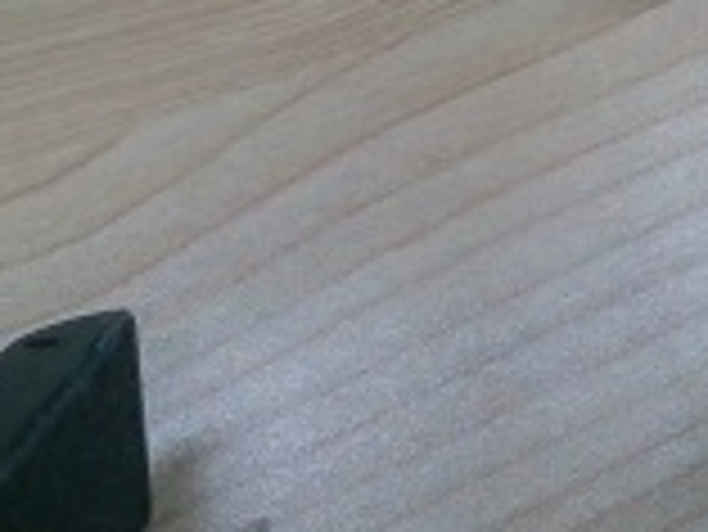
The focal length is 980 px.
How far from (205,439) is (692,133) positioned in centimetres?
7.3

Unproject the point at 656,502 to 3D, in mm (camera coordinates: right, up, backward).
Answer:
(31, -24, -97)

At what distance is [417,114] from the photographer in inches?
5.16

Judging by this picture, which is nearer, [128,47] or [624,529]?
[624,529]

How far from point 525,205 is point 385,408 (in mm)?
33

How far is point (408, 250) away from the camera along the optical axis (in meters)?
0.12

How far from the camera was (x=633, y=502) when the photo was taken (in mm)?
97

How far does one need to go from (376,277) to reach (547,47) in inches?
1.78

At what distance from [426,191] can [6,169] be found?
0.05 meters

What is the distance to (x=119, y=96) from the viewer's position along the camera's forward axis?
136mm

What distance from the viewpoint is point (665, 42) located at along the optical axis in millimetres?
137

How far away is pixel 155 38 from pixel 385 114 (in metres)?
0.04

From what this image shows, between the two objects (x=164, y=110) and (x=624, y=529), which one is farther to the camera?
(x=164, y=110)

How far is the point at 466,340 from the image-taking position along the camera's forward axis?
0.360ft

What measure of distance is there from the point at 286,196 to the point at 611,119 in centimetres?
4.4

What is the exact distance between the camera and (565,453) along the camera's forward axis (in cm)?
10.1

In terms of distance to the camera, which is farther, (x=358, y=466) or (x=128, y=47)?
(x=128, y=47)

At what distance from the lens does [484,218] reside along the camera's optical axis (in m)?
0.12

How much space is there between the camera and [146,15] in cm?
14.5

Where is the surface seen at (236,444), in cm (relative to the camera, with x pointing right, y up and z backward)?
(-1.2, -1.9, -10.4)

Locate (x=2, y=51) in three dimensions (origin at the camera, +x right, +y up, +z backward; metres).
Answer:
(-0.049, 0.030, -0.142)
